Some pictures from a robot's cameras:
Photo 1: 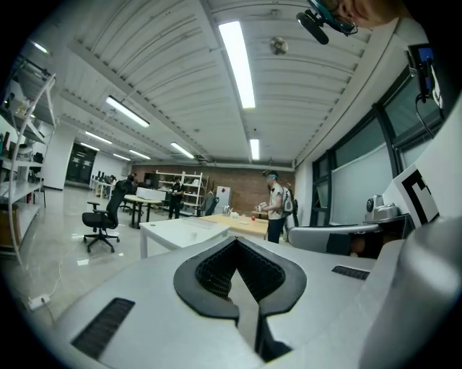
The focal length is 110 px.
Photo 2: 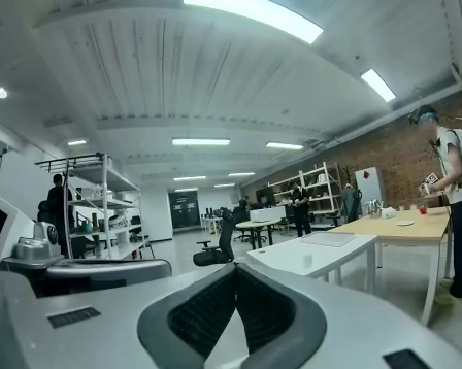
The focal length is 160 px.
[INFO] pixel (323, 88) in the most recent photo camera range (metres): 2.15
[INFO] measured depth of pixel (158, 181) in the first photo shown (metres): 4.10
